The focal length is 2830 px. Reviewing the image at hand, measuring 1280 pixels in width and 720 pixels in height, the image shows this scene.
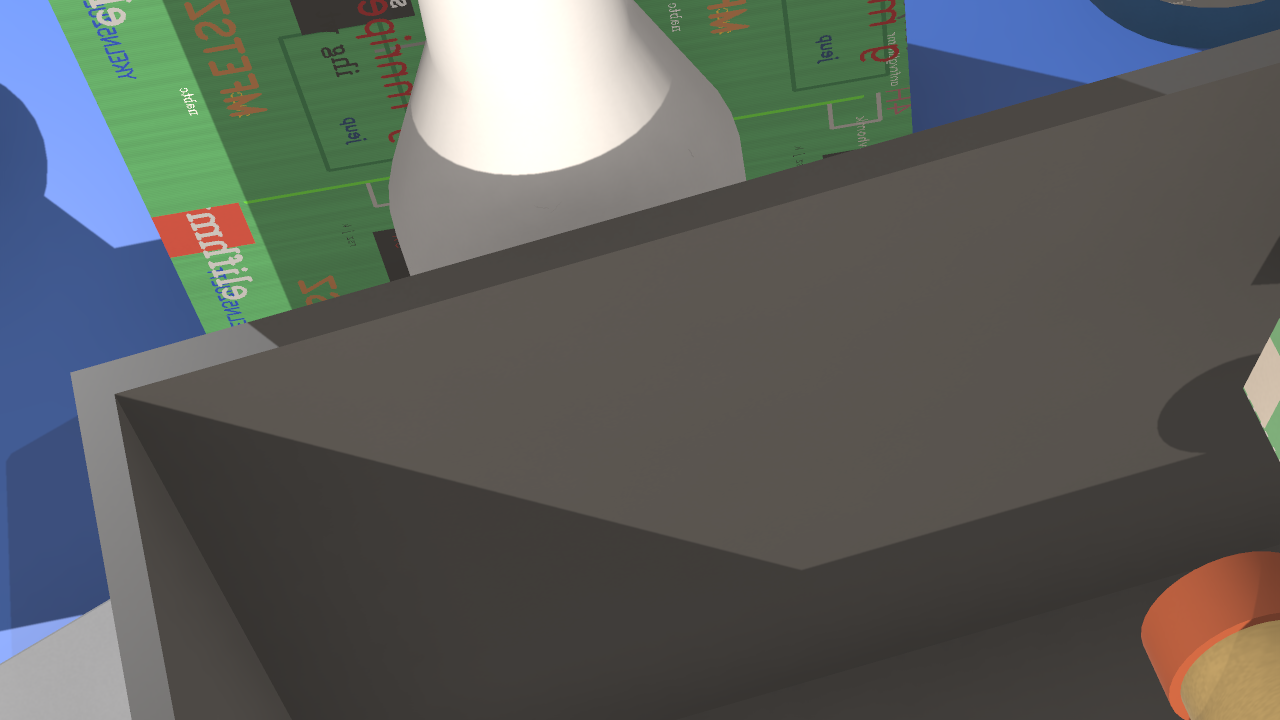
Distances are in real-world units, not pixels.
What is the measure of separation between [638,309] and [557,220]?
20mm

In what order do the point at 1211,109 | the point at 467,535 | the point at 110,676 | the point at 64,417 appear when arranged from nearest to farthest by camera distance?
the point at 1211,109, the point at 467,535, the point at 110,676, the point at 64,417

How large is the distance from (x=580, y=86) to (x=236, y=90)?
0.13 meters

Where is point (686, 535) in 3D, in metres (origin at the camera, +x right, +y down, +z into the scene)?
(0.008, 0.031, 0.506)

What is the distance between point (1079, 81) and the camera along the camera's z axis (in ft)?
2.10

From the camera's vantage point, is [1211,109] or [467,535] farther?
[467,535]

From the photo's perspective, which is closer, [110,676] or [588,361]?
[588,361]

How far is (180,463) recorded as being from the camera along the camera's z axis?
0.44m

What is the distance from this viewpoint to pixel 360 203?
1.903ft

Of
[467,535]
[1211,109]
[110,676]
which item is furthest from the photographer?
[110,676]

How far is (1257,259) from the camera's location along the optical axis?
477mm

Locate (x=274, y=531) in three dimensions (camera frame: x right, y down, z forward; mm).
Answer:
(-61, 28, 469)

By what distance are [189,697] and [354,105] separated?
6.74 inches

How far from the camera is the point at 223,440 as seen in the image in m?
0.44

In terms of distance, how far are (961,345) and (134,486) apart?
142 mm

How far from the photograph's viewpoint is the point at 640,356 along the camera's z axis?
0.45 metres

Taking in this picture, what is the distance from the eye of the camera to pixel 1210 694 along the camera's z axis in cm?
45.8

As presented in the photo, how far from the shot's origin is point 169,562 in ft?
1.41

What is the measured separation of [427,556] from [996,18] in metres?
0.23

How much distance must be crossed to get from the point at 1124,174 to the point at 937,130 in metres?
0.03

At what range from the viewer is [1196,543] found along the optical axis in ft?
1.84

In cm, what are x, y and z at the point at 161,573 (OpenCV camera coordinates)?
(-7.1, 3.2, 42.0)

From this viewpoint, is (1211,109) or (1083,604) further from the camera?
(1083,604)
